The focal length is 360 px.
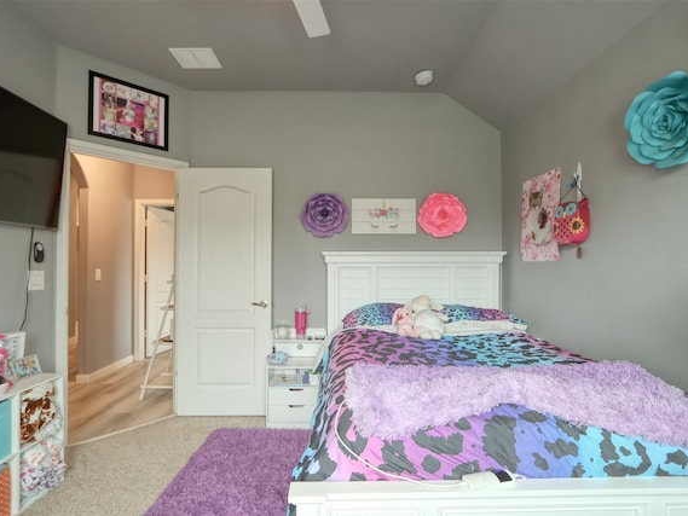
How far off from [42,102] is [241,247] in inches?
60.2

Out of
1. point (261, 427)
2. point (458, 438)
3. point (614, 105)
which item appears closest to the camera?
point (458, 438)

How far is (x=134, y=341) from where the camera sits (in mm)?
4346

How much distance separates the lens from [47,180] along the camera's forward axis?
2.10 meters

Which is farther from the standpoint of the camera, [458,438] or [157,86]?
[157,86]

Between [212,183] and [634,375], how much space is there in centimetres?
287

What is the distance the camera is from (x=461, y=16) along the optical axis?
81.6 inches

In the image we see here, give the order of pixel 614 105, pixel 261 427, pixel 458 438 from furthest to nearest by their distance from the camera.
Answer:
1. pixel 261 427
2. pixel 614 105
3. pixel 458 438

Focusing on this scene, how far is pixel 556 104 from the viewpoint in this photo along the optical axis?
2.26m

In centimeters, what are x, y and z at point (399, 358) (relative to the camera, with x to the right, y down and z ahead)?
(28, 50, 176)

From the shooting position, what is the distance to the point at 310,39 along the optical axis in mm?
2292

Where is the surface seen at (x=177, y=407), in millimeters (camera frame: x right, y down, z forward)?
(-1344, 1208, 2856)

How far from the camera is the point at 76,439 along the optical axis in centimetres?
247

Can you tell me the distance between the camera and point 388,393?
1194mm

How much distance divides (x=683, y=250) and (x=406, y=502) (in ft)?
4.69

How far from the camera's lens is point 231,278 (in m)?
2.92

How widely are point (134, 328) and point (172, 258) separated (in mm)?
993

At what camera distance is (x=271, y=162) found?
3042 millimetres

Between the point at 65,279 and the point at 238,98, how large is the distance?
1910 millimetres

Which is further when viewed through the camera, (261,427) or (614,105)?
(261,427)

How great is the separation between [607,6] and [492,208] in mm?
1599

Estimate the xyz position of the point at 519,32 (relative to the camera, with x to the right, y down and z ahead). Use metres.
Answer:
(1.00, -1.28, 2.03)

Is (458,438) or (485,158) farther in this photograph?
(485,158)
